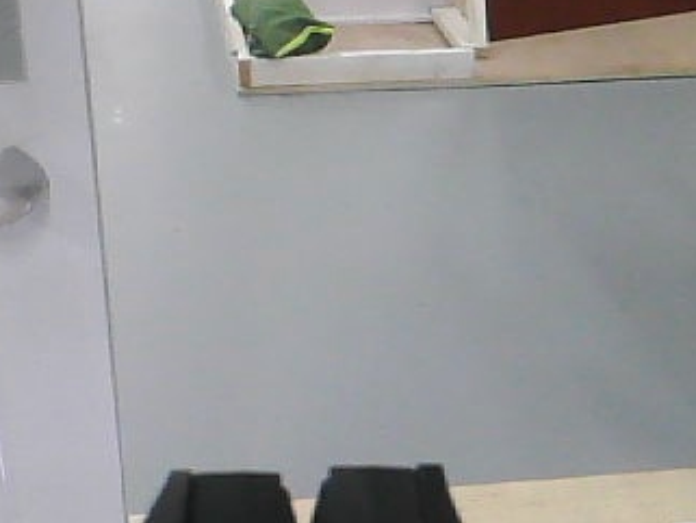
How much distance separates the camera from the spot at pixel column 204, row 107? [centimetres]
The camera is 262.1 centimetres from the spot at pixel column 204, row 107.
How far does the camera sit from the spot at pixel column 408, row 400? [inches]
Approximately 63.2 inches.
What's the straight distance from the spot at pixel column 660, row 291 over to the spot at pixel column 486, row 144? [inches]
Straight line: 26.8 inches.
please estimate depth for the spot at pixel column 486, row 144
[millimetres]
About 2468 millimetres from the camera.
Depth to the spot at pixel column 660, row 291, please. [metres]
Around 1.916 metres.
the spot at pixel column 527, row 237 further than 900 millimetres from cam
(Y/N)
Y.
